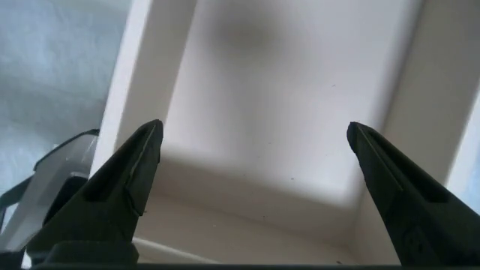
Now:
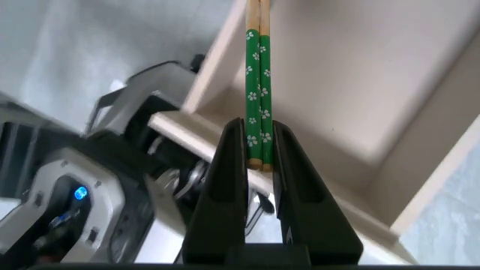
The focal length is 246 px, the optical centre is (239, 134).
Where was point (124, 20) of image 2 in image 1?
[27, 92]
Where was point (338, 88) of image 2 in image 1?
[284, 128]
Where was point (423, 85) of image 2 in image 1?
[373, 105]
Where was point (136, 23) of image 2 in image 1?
[43, 92]
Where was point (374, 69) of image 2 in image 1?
[317, 99]
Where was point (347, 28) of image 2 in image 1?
[275, 59]
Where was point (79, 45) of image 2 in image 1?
out of view
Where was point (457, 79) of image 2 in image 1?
[410, 95]
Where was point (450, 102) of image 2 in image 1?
[413, 124]
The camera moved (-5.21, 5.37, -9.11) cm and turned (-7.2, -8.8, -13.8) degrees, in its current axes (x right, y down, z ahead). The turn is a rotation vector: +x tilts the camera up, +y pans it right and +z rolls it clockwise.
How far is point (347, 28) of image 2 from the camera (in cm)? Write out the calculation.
In image 1: (275, 59)
Lens distortion: small
With the camera's turn undone = (275, 59) rotated by (7.2, 8.8, 13.8) degrees = (340, 37)
Shift in y = 37 - 28 = 9 px, too small to triangulate
Depth by eye ≈ 42.4 cm
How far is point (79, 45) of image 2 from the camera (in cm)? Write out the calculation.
In image 1: out of view, so can't triangulate
Depth by eye ≈ 96.3 cm
